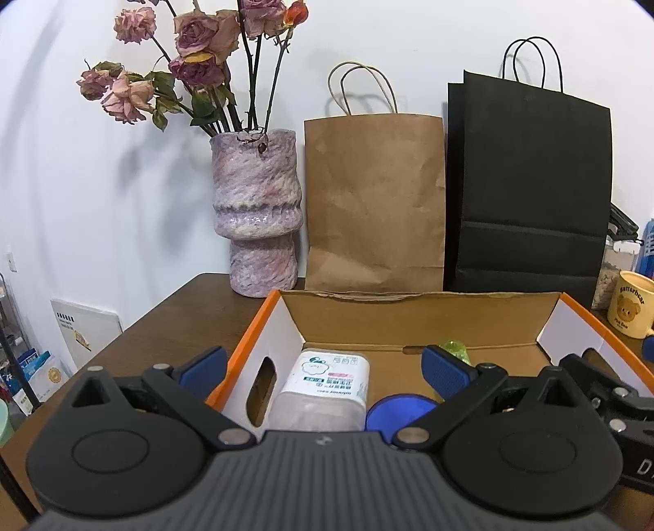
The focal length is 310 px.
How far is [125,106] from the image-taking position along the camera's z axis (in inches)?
10.79

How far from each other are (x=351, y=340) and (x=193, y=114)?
0.365 meters

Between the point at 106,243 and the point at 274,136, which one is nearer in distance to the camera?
the point at 274,136

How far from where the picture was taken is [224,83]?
30.3cm

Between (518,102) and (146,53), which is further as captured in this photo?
(146,53)

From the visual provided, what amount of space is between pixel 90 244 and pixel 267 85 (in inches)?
24.27

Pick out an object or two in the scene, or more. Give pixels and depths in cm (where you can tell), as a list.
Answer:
- green bottle [453,349]
- open cardboard box [408,322]: 30.9 cm
- brown paper bag [374,204]: 41.8 cm
- white label [327,382]: 21.1 cm
- blue round cap [398,410]: 21.9 cm

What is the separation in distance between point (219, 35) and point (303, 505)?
383 millimetres

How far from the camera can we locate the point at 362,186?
41.8 cm

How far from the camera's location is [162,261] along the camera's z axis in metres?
0.605

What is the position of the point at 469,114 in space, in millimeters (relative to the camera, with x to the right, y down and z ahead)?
(181, -198, 315)

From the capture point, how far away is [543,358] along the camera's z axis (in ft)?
0.903

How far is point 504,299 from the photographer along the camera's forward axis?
28.7 centimetres

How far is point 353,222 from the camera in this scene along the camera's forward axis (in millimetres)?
436

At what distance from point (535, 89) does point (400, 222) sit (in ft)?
0.933

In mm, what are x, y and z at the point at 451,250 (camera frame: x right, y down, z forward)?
(178, -31, 404)

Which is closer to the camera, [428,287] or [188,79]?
[188,79]

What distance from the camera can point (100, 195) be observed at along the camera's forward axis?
0.580 meters
